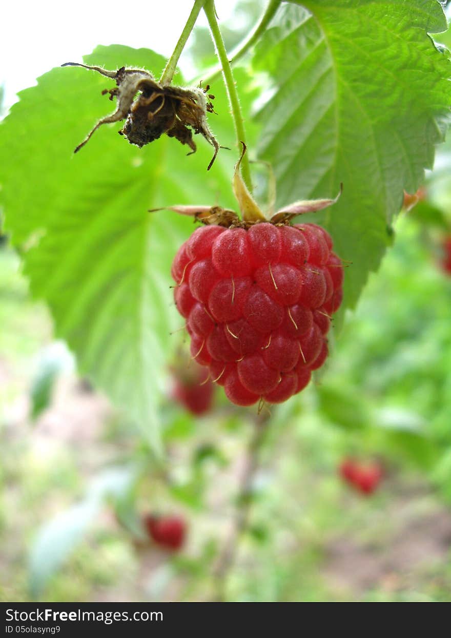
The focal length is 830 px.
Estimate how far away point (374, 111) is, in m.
0.110
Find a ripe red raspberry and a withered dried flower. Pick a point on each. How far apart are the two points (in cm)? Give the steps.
Ripe red raspberry: pixel (258, 305), depth ≈ 10.1 cm
Withered dried flower: pixel (155, 109), depth ≈ 9.2 cm
Gap in the image plane ≈ 2.5 cm
Depth gap = 10.1 − 9.2 = 0.9 cm
Total distance = √(gap in the image plane² + depth gap²) = √(2.5² + 0.9²) = 2.7 cm
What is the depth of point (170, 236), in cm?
15.1
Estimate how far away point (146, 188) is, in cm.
14.8
